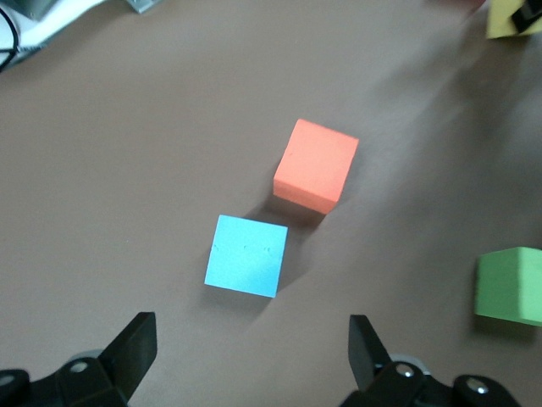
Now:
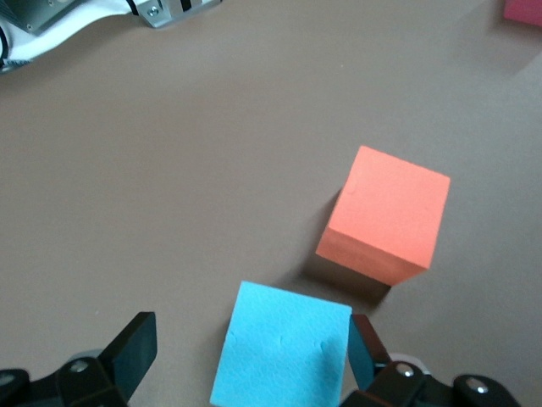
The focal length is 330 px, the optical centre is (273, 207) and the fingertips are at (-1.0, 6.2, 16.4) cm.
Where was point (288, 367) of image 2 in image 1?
[248, 263]
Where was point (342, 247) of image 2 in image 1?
[287, 190]
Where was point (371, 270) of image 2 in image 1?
[308, 204]
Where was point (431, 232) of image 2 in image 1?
[342, 179]
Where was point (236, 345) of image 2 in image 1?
[218, 252]
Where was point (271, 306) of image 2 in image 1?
[238, 229]
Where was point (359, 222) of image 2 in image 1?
[294, 174]
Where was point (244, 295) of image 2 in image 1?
[221, 223]
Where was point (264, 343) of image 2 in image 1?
[234, 251]
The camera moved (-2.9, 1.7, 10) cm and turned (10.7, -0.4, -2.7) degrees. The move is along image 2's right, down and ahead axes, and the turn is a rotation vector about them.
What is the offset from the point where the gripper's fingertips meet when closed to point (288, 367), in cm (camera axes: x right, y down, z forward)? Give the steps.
In image 1: (248, 263)
Lens distortion: small
Without the rotation = (248, 263) rotated by (-10.7, 0.4, 2.7) degrees = (245, 328)
Disparity in x = 245 - 288 = -43 px
Pixels from centre = 245 - 273 = -28 px
Depth = (focal length × move right - pixels from centre × move ahead) / disparity = (330 × (-2.9) - (-28) × 10) / (-43) = (-957 - (-280)) / (-43) = -677 / (-43) = 15.7 cm
Right of the camera = (x - centre x) × depth / focal length = (288 - 273) × 15.7 / 330 = 0.7 cm
Down from the camera = (y - centre y) × depth / focal length = (367 - 207) × 15.7 / 330 = 7.6 cm
Offset = (right, down, depth) - fingertips = (0.7, 7.6, 15.7) - (-1.0, 6.2, 16.4) = (1.7, 1.4, -0.7) cm
Between the fingers? maybe
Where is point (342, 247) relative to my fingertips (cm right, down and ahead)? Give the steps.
In image 1: (287, 190)
Lens distortion: small
Without the rotation = (287, 190) rotated by (-10.7, 0.4, 2.7) degrees = (289, 253)
Disparity in x = 289 - 342 = -53 px
Pixels from centre = 289 - 273 = 16 px
Depth = (focal length × move right - pixels from centre × move ahead) / disparity = (330 × (-2.9) - 16 × 10) / (-53) = (-957 - 160) / (-53) = -1117 / (-53) = 21.1 cm
Right of the camera = (x - centre x) × depth / focal length = (342 - 273) × 21.1 / 330 = 4.4 cm
Down from the camera = (y - centre y) × depth / focal length = (247 - 207) × 21.1 / 330 = 2.6 cm
Offset = (right, down, depth) - fingertips = (4.4, 2.6, 21.1) - (-1.0, 6.2, 16.4) = (5.4, -3.6, 4.7) cm
Between the fingers? no
